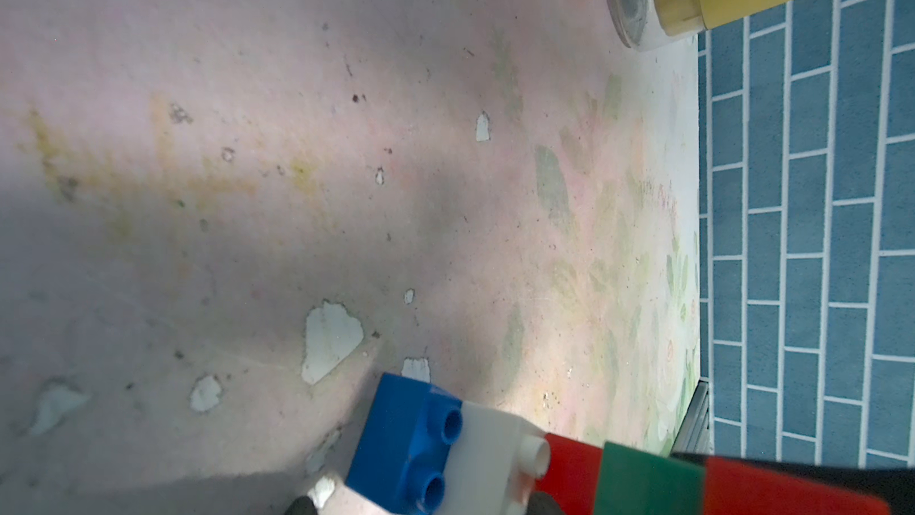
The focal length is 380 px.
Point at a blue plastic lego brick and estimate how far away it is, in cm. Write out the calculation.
Location: (414, 418)
Opposite edges: (363, 431), (446, 460)
Size in pixels = √((446 - 363)² + (460 - 431)²) = 88 px
Real size ≈ 2.4 cm
Depth = focal length × real size / size in pixels = 380 × 2.4 / 88 = 10.4 cm
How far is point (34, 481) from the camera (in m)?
0.061
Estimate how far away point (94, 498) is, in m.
0.066
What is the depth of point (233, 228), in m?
0.081
